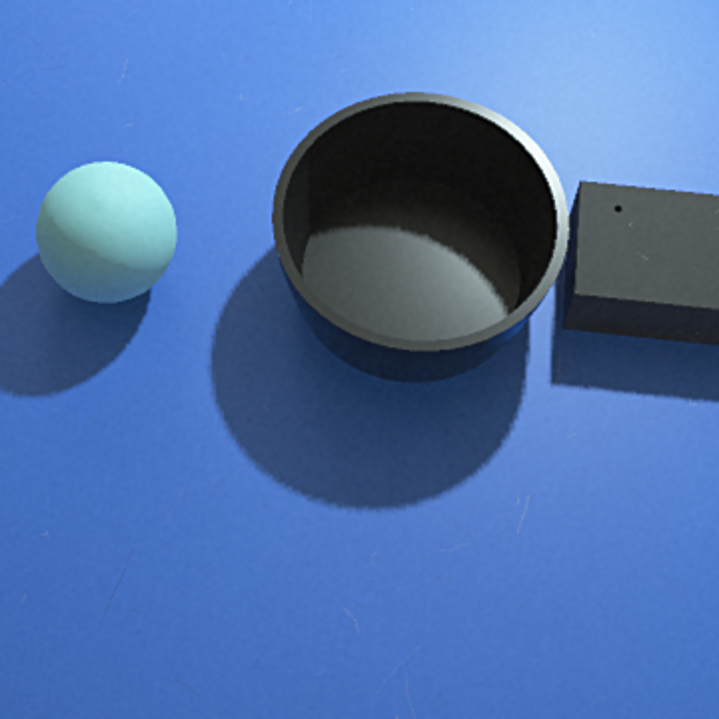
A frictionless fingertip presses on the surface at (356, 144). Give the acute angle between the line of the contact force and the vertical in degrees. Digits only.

80

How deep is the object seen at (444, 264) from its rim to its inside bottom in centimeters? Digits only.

5.6

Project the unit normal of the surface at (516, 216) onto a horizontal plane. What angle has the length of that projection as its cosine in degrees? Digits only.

12

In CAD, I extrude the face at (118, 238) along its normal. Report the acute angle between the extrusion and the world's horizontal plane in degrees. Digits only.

53

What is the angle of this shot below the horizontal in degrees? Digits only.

65

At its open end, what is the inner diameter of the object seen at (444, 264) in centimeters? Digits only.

12.7

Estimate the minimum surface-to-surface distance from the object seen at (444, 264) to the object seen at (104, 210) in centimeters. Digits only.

4.8

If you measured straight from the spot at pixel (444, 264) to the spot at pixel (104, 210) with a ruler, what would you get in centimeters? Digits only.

17.3

